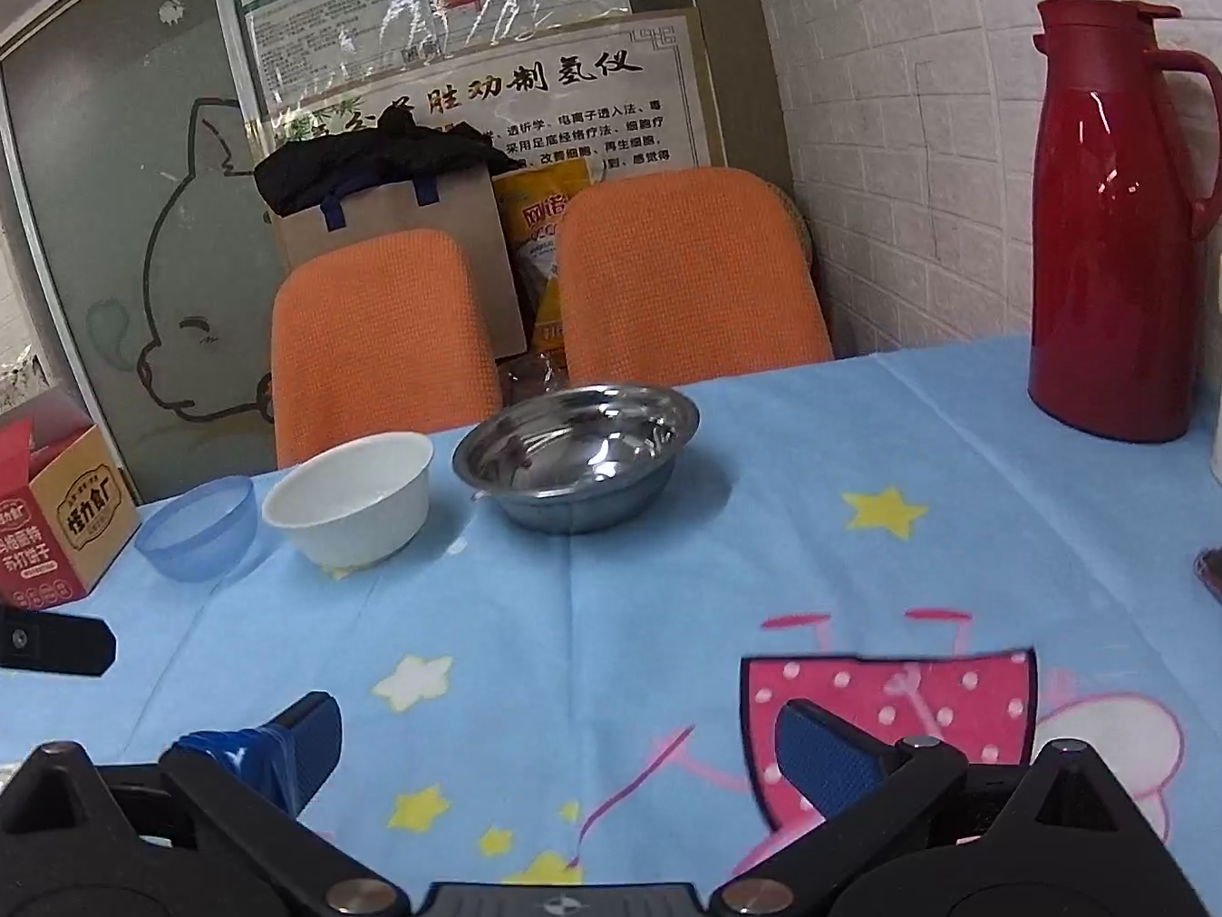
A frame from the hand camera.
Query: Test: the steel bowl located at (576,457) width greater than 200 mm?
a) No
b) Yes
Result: a) No
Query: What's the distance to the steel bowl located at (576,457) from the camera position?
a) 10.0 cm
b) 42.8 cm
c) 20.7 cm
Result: b) 42.8 cm
